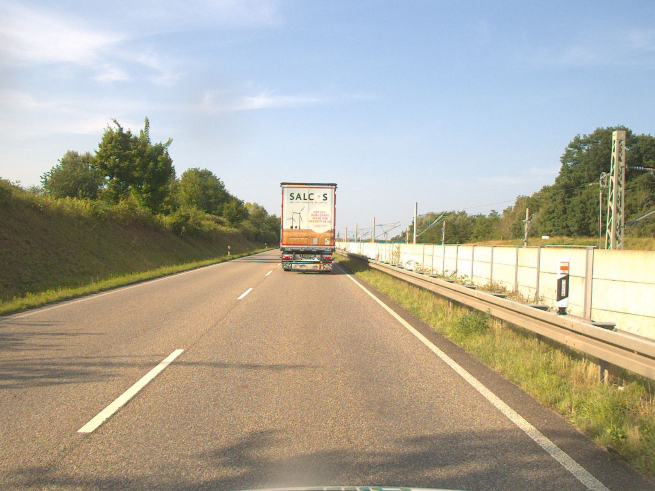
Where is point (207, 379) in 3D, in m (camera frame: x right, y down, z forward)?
(-1.30, 1.39, 7.18)

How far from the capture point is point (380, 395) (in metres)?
6.53

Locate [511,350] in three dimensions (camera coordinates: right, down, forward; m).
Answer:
(2.41, 1.30, 8.68)

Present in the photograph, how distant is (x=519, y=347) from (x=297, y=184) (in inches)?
851

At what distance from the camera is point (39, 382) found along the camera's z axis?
6.93 m

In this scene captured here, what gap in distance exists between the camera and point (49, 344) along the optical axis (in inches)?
369

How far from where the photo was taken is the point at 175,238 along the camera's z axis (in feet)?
173

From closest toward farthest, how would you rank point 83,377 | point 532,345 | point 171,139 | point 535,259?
point 83,377 < point 532,345 < point 535,259 < point 171,139

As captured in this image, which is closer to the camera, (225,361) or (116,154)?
(225,361)

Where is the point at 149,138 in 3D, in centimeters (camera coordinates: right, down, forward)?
(-1339, -769, 4946)

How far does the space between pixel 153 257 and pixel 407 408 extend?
34004 mm

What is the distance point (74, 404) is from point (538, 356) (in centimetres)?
528

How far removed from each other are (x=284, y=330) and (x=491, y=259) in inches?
1331

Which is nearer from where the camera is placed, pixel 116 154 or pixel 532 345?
pixel 532 345

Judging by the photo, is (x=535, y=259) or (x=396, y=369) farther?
(x=535, y=259)

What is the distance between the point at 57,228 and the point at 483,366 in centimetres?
2516

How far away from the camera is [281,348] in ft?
30.7

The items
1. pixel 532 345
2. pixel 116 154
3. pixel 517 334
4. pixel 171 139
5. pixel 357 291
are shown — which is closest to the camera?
pixel 532 345

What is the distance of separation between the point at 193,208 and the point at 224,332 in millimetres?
55444

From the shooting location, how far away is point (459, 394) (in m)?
6.69

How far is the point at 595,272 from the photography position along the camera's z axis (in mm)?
23065

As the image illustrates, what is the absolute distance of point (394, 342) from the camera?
33.2ft

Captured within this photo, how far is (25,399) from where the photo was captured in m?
6.27
